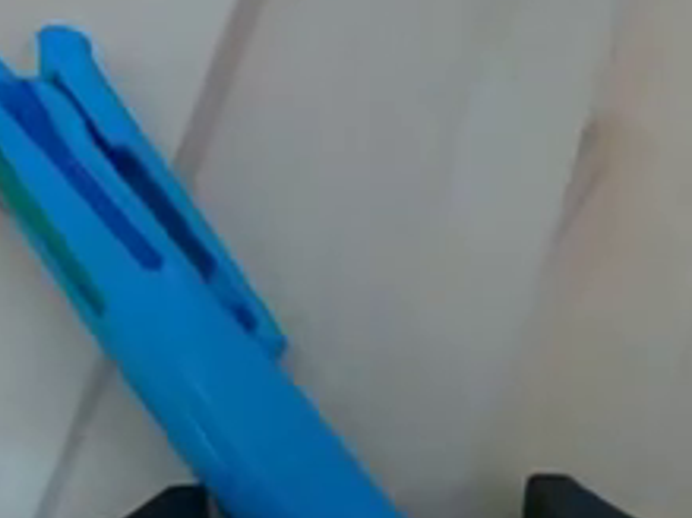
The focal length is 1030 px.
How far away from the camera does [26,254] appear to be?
0.10 metres

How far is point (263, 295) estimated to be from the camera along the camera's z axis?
0.319ft

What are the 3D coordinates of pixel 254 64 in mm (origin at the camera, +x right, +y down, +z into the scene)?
(-9, -19, 102)

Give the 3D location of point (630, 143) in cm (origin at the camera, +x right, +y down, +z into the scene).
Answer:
(2.7, -1.1, 10.1)

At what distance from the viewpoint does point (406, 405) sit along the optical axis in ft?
0.31

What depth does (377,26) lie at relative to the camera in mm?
102

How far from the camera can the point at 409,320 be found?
97 millimetres

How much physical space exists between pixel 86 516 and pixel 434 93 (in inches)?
2.05

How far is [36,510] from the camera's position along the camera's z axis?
9.3cm

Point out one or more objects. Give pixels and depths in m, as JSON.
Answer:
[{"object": "blue pen", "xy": [210, 380], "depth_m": 0.087}]

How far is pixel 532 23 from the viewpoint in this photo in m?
0.10

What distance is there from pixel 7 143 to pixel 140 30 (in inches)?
0.74

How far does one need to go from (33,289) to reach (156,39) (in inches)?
1.08

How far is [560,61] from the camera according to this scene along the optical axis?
102 mm
